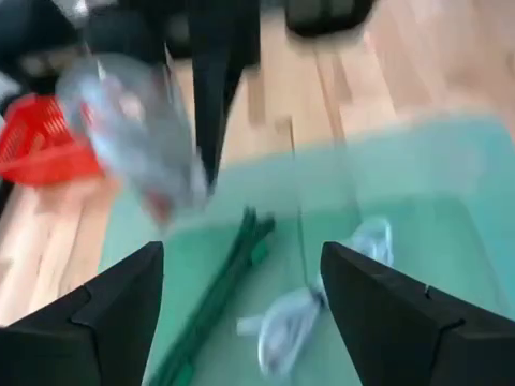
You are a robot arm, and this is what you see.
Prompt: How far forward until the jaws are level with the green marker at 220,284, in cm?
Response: 12.5 centimeters more.

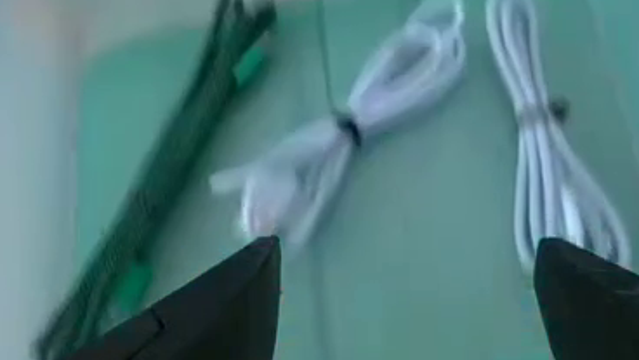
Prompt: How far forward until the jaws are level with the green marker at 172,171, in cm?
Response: 12.1 centimeters more.

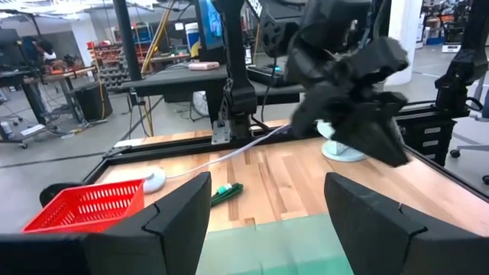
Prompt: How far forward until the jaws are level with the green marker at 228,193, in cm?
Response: 30.5 centimeters more.

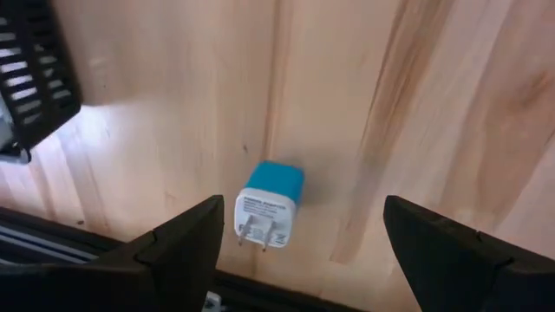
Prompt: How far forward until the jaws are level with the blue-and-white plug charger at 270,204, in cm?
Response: 3.4 centimeters more.

